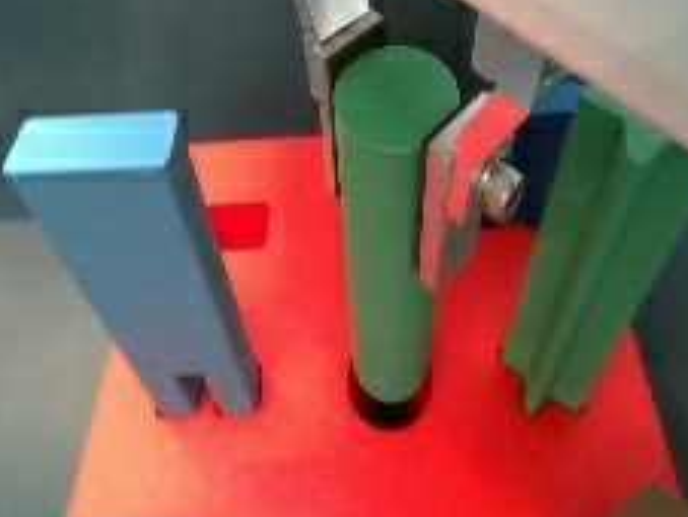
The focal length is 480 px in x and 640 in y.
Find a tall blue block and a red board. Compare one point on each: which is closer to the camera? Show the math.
Tall blue block: pixel (117, 199), depth ≈ 11.8 cm
Red board: pixel (299, 500), depth ≈ 17.8 cm
Comparison: 11.8 < 17.8
Answer: tall blue block
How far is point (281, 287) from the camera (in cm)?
22.1
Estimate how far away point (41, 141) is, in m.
0.116
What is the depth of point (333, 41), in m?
0.133
